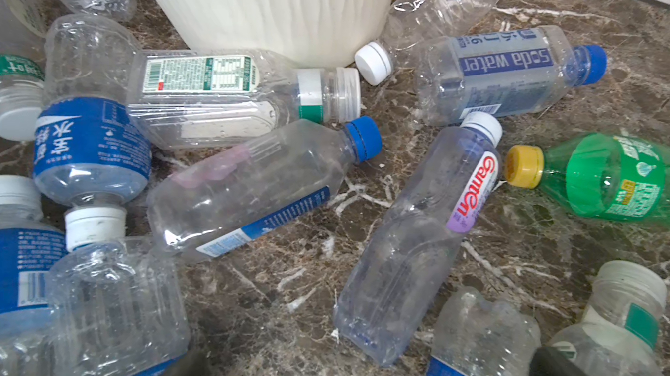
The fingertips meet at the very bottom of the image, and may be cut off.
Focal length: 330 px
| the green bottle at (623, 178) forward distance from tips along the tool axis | 0.14m. |
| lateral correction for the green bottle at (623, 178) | Right. |
